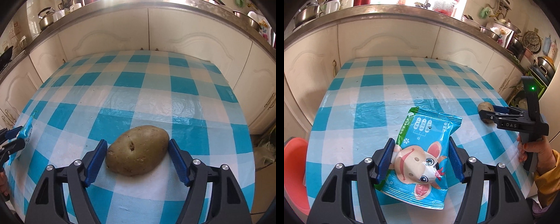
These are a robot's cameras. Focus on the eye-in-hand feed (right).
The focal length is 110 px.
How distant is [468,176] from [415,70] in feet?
1.03

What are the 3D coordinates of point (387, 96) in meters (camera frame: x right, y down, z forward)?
(-0.066, -0.033, 0.205)

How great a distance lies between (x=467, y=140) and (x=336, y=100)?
268mm

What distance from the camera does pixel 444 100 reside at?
23.5 cm

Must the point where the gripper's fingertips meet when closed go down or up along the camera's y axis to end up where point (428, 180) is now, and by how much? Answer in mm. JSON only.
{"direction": "down", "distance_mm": 29}

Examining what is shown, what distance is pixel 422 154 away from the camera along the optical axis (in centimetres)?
10.5

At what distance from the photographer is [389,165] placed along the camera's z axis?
92 millimetres

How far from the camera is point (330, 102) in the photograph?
0.16 metres

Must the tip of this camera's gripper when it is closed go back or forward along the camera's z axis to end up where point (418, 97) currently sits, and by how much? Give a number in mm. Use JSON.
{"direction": "forward", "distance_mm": 92}

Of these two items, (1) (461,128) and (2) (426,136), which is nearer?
(2) (426,136)

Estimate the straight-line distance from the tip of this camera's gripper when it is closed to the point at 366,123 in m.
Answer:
0.09

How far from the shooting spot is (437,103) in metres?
0.22

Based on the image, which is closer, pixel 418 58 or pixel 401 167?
pixel 401 167

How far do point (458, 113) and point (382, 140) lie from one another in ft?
0.53

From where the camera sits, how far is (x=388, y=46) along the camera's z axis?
0.34 m

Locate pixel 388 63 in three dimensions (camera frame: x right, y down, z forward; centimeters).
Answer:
(-10.7, -16.4, 31.5)

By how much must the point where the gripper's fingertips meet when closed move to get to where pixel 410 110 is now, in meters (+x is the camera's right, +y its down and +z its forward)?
(-0.013, -0.039, 0.017)

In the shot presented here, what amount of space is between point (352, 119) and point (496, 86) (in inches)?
39.85

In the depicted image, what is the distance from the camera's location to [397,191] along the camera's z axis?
0.254 feet

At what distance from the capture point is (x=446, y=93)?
0.26 metres

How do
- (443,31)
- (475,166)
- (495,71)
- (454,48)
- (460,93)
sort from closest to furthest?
(475,166)
(460,93)
(443,31)
(454,48)
(495,71)

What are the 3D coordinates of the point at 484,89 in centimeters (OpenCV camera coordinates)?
(24.5, -8.8, 34.5)

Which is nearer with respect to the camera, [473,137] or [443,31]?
[473,137]

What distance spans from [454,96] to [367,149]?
22.6 centimetres

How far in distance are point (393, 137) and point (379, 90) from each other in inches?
4.57

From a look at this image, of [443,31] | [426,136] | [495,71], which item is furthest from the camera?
[495,71]

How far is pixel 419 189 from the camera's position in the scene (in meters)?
0.08
